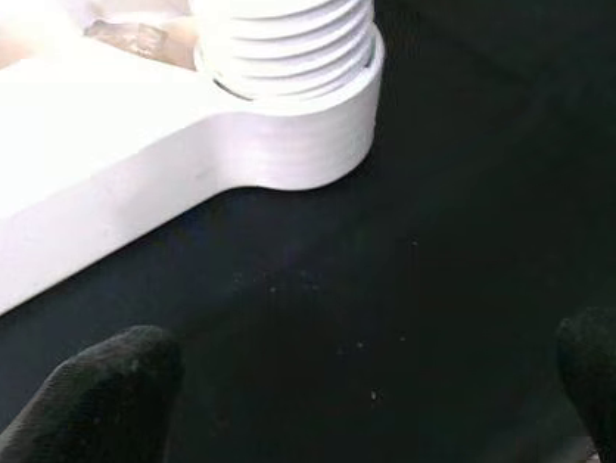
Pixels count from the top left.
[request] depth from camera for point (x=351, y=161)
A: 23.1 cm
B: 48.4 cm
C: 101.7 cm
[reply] A: 23.1 cm
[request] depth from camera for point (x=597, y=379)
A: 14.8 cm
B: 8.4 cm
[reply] B: 8.4 cm
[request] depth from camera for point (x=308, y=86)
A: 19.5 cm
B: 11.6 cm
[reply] A: 19.5 cm
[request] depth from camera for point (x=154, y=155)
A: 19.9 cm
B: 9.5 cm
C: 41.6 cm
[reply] A: 19.9 cm
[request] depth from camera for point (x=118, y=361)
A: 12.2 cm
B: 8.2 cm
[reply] B: 8.2 cm
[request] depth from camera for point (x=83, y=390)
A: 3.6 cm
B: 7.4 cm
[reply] B: 7.4 cm
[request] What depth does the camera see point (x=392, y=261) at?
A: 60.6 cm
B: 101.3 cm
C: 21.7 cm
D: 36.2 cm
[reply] C: 21.7 cm
